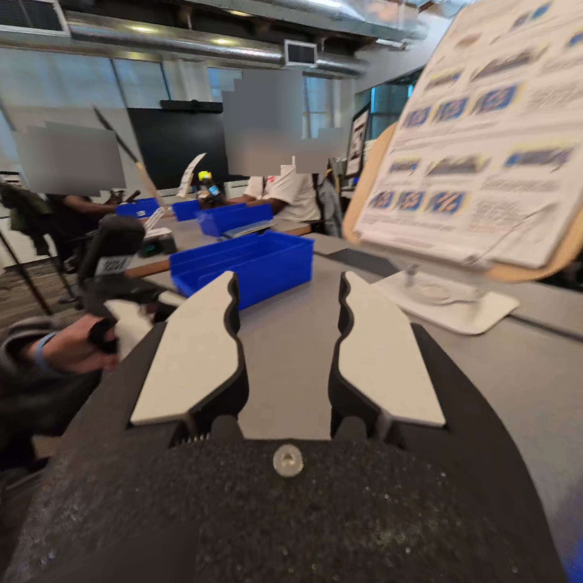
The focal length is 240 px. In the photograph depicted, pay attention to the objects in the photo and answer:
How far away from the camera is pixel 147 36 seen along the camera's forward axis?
3.338 m

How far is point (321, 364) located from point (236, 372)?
0.298 m

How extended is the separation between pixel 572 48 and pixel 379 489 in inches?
20.15

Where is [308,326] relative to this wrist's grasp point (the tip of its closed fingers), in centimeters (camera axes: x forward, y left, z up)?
(29.5, -3.1, -7.3)

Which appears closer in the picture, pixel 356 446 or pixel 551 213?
pixel 356 446

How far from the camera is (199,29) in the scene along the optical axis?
12.610 feet

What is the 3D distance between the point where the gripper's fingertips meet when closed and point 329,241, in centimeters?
81.6

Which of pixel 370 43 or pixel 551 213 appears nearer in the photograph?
pixel 551 213

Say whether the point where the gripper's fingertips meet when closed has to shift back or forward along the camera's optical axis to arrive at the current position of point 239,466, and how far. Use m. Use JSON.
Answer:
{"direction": "back", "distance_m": 0.095}

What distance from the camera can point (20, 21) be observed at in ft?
8.834

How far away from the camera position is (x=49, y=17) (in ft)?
9.133

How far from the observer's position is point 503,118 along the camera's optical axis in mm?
323

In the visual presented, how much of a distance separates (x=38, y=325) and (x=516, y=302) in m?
0.779

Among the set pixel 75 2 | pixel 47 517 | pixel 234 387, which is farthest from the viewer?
pixel 75 2

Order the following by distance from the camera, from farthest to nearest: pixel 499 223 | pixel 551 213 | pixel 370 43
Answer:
1. pixel 370 43
2. pixel 499 223
3. pixel 551 213

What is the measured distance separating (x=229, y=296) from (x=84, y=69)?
574.5 centimetres

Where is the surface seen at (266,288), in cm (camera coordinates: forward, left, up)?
(53.3, 5.5, 0.8)

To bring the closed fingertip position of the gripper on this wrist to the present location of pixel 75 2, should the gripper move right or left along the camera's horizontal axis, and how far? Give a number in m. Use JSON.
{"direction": "left", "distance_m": 2.743}

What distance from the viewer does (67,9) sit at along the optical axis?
3156 mm

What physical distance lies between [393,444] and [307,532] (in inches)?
1.25

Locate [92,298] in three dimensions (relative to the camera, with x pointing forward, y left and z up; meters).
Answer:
(0.266, 0.217, -0.007)

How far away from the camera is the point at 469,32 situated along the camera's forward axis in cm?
40.0

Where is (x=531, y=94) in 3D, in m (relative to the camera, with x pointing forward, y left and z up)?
(0.306, -0.301, 0.246)

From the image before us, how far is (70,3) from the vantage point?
310.3cm

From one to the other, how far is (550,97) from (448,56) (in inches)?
8.38

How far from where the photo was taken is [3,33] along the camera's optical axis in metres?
2.711

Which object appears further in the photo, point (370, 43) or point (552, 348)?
point (370, 43)
